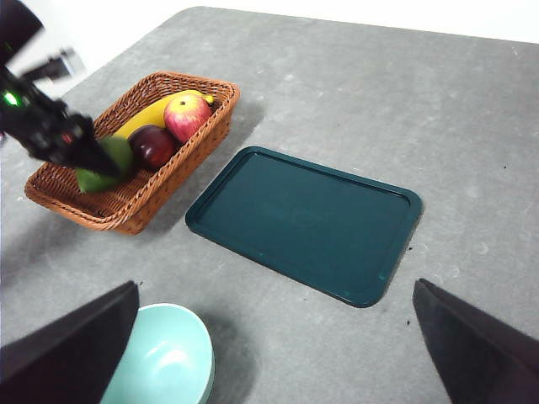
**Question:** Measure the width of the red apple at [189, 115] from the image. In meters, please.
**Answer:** 0.067 m

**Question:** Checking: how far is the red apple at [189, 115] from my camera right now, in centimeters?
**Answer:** 53.5 cm

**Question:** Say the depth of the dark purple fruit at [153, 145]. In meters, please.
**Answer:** 0.522 m

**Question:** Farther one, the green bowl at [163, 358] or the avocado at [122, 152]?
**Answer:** The avocado

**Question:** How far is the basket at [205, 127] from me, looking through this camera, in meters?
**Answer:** 0.521 m

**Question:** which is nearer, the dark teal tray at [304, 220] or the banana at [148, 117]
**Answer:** The dark teal tray

